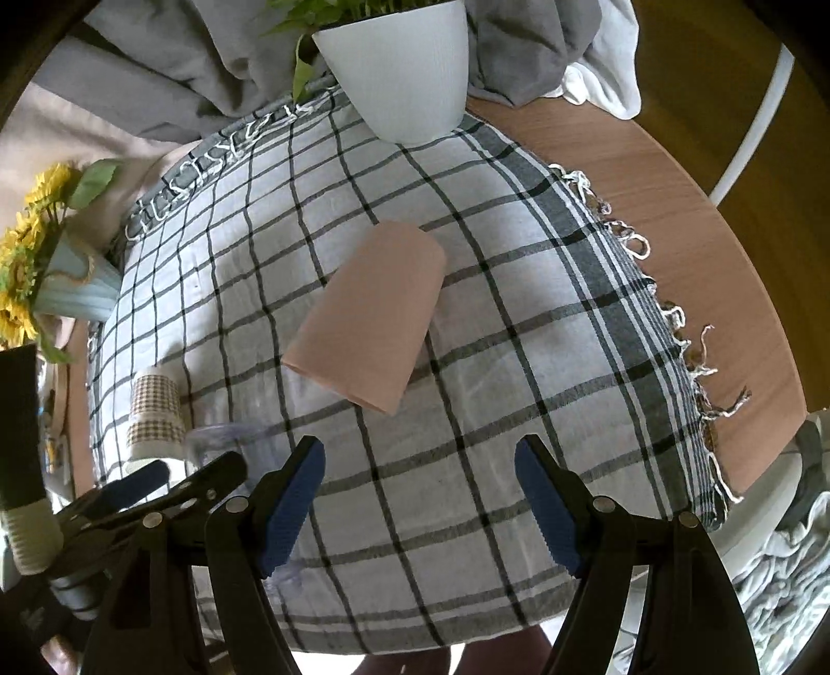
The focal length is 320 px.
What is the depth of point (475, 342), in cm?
21.1
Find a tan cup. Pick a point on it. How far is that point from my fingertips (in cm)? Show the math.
Where the fingertips would meet: pixel (421, 445), depth ≈ 12.9 cm
Tan cup: pixel (358, 343), depth ≈ 15.7 cm
Forward = object depth - fingertip depth = 15.7 - 12.9 = 2.8 cm
Right of the fingertips ≈ -3.1 cm
Down from the fingertips ≈ -4.3 cm
Distance = √(forward² + right² + down²) = √(2.8² + (-3.1)² + (-4.3)²) = 6.0 cm
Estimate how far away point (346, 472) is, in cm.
20.5
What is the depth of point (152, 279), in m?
0.32
